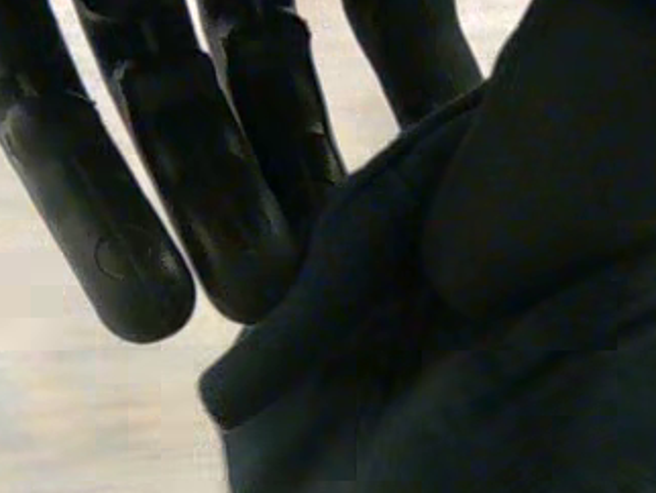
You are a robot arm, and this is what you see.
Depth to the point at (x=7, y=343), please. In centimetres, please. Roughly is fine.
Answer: Roughly 61 cm from the viewpoint.
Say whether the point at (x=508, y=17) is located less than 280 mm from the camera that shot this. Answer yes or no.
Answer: No.
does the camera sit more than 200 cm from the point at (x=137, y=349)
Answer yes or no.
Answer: No.
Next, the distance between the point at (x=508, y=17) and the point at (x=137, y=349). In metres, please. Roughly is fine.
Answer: I'd say 0.41 m.
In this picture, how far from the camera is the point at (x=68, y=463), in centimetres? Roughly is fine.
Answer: Around 59 cm.
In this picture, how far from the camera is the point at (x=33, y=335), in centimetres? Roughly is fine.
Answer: That's 61 cm.
